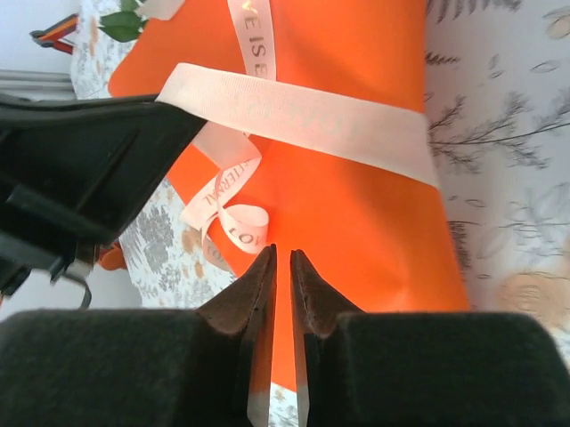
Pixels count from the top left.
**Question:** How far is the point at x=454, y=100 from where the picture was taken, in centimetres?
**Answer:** 16.8cm

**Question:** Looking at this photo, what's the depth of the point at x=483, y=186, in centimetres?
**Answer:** 16.6cm

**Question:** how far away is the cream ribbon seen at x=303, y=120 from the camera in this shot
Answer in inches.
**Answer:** 5.9in

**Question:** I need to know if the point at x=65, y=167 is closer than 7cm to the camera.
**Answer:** No

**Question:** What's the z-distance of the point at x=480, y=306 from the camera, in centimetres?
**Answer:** 17.9cm

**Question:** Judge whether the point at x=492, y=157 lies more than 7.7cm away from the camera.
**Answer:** Yes

